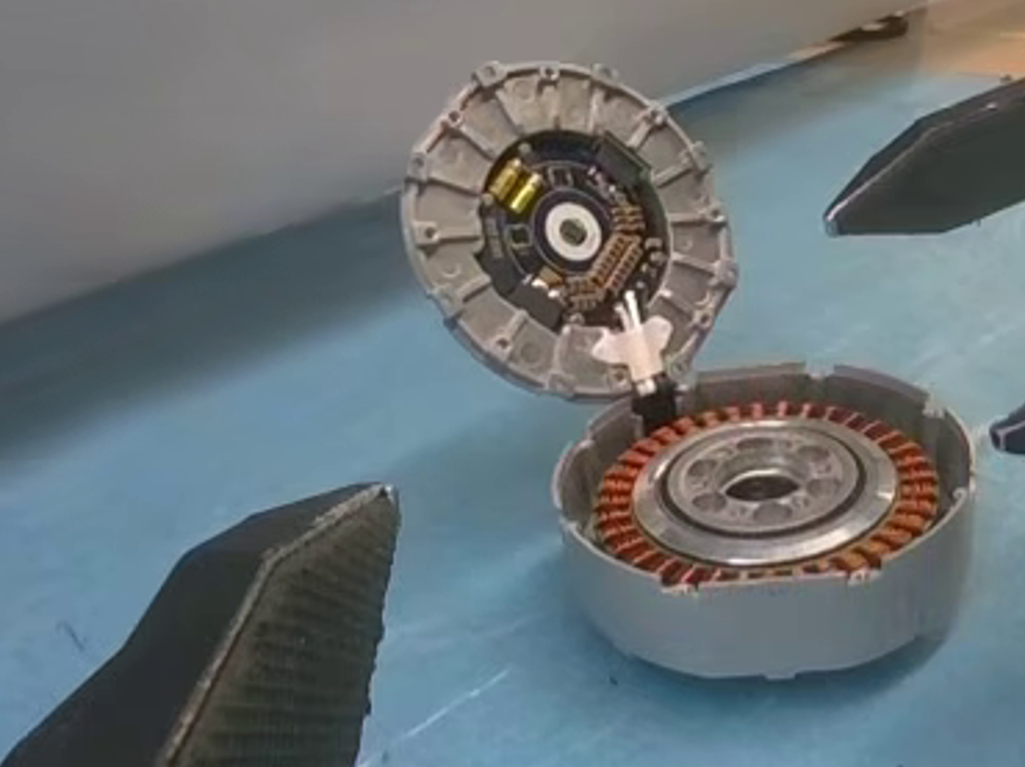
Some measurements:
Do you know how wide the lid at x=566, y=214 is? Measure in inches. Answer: 3.4
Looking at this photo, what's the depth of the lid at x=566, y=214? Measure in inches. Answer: 10.9
